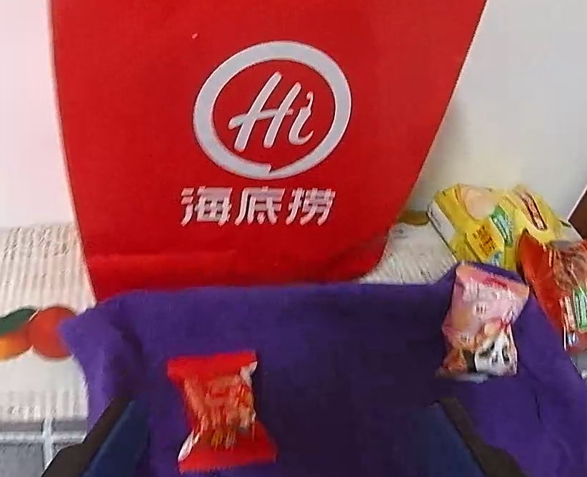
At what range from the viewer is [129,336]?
25.0cm

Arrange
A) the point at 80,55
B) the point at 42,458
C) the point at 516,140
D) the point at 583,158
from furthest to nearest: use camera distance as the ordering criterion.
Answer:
the point at 583,158 > the point at 516,140 > the point at 42,458 > the point at 80,55

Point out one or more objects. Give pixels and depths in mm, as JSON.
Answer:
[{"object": "purple cloth", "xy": [328, 470], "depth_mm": 235}, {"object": "orange chip bag", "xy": [585, 292], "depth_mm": 347}, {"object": "small red snack packet", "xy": [221, 409], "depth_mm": 232}, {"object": "yellow chip bag", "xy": [496, 223], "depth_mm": 388}, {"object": "pink panda packet", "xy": [481, 324], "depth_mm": 302}, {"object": "red paper bag", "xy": [250, 91], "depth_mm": 213}]

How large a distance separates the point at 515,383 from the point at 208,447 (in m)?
0.24

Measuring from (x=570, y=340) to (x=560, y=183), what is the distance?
325 millimetres

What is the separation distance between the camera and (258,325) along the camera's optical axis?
0.29 meters

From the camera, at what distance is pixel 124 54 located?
0.18 meters

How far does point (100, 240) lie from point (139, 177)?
5.5cm

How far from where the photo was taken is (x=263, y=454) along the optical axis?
0.23 meters

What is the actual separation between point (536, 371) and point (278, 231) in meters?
0.23

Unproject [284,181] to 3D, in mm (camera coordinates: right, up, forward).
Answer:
(-5, 34, 262)

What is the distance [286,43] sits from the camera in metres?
0.20

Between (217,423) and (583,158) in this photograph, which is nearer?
(217,423)

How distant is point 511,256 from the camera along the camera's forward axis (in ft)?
1.25

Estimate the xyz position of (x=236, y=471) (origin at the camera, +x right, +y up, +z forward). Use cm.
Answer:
(-3.3, -13.1, 22.2)

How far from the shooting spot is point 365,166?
268mm

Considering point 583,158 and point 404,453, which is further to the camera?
point 583,158

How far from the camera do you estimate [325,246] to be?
310 mm
